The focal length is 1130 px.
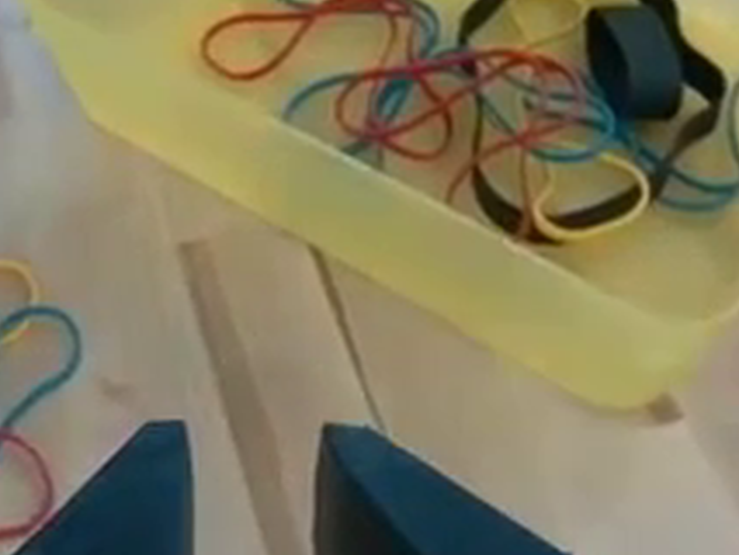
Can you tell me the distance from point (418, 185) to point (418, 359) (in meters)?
0.067

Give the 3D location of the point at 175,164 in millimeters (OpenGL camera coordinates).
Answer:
(-72, 41, -409)

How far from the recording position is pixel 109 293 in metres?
0.379

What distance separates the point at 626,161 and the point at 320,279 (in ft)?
0.349

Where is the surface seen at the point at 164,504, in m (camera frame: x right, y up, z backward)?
(-0.016, -0.017, -0.085)

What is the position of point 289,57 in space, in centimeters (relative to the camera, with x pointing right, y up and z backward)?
(-3.2, 8.4, -43.6)

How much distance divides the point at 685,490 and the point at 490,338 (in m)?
0.070

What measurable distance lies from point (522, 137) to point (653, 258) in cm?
5.8

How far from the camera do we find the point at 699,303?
0.378m

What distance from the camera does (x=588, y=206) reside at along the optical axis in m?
0.393

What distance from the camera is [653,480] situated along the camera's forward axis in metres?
0.347

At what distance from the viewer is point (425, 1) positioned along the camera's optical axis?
45.4 centimetres

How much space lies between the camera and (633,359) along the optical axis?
0.323 m

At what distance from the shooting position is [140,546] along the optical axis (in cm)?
7.6

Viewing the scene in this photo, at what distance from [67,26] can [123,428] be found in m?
0.136

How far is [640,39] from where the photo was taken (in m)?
0.414

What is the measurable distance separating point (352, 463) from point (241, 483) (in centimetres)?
25.3

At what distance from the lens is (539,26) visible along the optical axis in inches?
17.50
